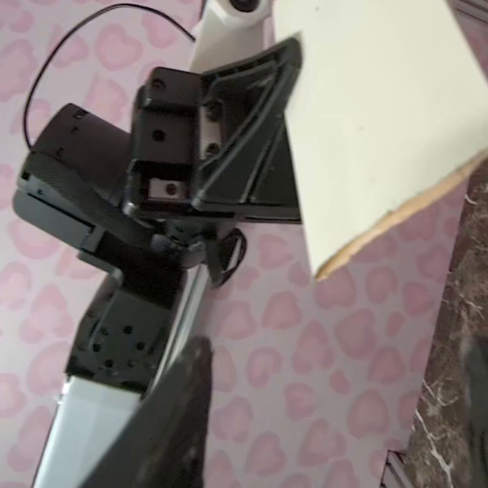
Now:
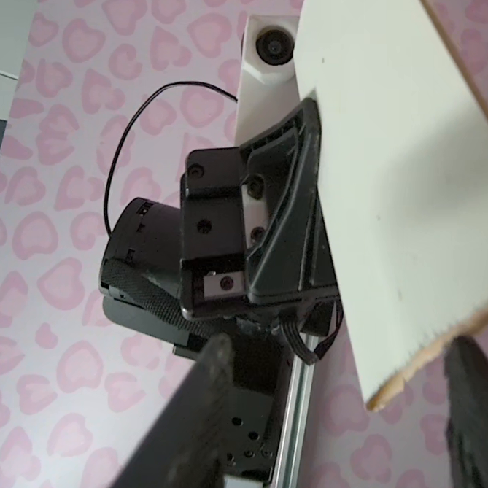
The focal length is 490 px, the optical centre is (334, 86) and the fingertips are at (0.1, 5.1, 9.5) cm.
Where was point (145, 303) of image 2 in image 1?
[69, 199]
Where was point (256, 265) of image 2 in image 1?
[208, 174]
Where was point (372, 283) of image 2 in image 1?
[341, 177]
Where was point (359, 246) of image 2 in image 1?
[332, 152]
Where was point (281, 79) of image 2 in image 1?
[243, 25]
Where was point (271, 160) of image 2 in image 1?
[235, 89]
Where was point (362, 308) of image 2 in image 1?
[318, 196]
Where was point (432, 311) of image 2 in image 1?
[401, 187]
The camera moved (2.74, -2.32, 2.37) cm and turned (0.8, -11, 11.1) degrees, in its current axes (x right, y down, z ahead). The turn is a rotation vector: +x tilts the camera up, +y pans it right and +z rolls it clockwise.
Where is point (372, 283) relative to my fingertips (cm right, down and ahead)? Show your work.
Match in image 1: (341, 177)
Lens distortion: small
With the camera's turn undone = (341, 177) rotated by (-0.8, 11, -11.1) degrees = (455, 174)
Disparity in y = 174 - 283 = -109 px
Pixels from centre = 174 - 86 = 88 px
Depth = (focal length * move down - pixels from centre * move ahead) / disparity = (490 * (-2.32) - 88 * 2.37) / (-109) = (-1136.8 - 208.56) / (-109) = -1345.36 / (-109) = 12.3 cm
Right of the camera: about 0.9 cm
Down from the camera: about 4.7 cm
From the fingertips = (right, down, depth) - fingertips = (0.9, 4.7, 12.3) - (0.1, 5.1, 9.5) = (0.8, -0.4, 2.8) cm
Between the fingers? no
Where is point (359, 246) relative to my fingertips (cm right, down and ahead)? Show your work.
Match in image 1: (332, 152)
Lens distortion: small
With the camera's turn undone = (332, 152) rotated by (-0.8, 11, -11.1) degrees = (441, 150)
Disparity in y = 150 - 246 = -96 px
Pixels from centre = 150 - 86 = 64 px
Depth = (focal length * move down - pixels from centre * move ahead) / disparity = (490 * (-2.32) - 64 * 2.37) / (-96) = (-1136.8 - 151.68) / (-96) = -1288.48 / (-96) = 13.4 cm
Right of the camera: about 0.7 cm
Down from the camera: about 4.1 cm
From the fingertips = (right, down, depth) - fingertips = (0.7, 4.1, 13.4) - (0.1, 5.1, 9.5) = (0.6, -1.0, 3.9) cm
Between the fingers? no
